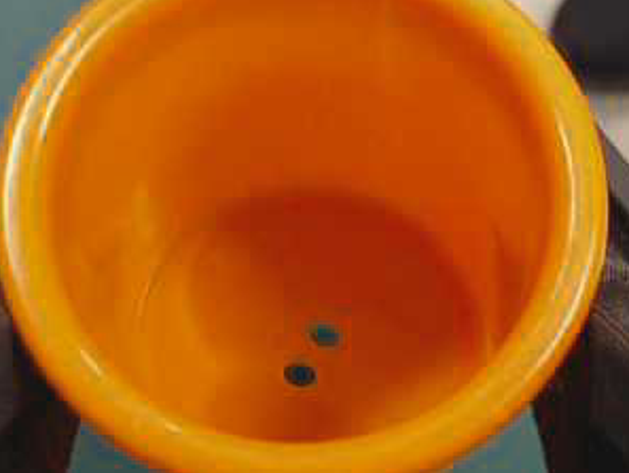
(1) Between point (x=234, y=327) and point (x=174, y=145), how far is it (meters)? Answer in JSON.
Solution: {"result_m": 0.026}
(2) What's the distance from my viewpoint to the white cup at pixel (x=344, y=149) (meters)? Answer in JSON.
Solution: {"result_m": null}
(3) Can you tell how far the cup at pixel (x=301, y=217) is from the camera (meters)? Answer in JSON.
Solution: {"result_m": 0.163}
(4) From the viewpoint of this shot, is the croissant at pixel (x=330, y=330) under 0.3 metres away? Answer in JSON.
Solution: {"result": null}
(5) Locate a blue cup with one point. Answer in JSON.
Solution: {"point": null}
